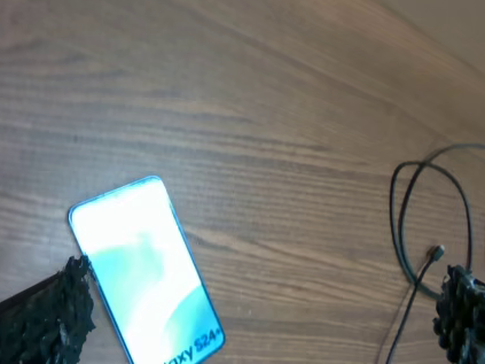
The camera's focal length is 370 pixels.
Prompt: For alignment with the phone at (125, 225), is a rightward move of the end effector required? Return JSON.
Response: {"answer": false}

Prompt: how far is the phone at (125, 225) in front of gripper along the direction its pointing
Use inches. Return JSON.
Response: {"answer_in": 6.7}

